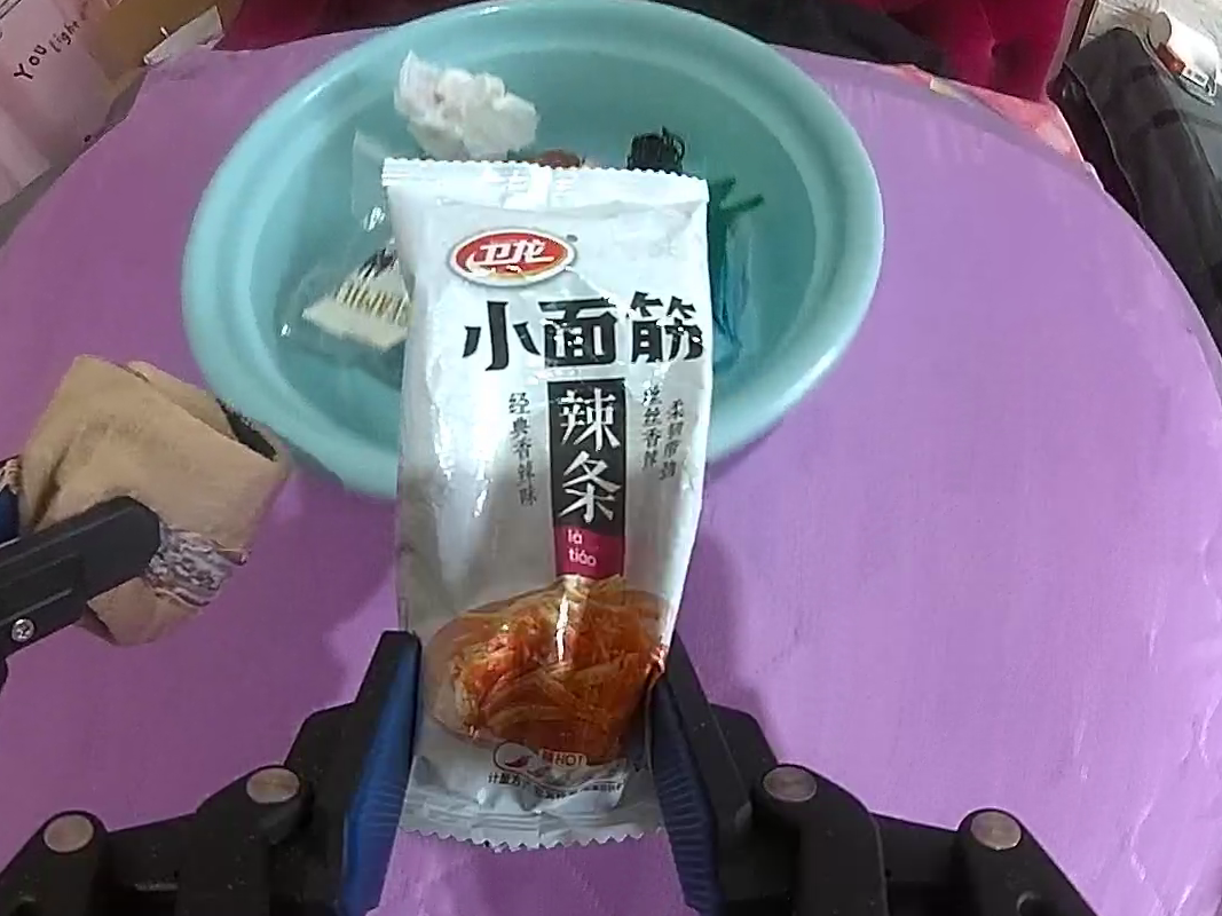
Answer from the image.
If this image were projected onto a thin screen and watched from behind the screen, would the beige sock located at (121, 432) appear to the left or right of the white snack packet located at (554, 421)? right
Reading the scene right to left like a line of text, which comes first, the white snack packet located at (554, 421) or the beige sock located at (121, 432)? the white snack packet
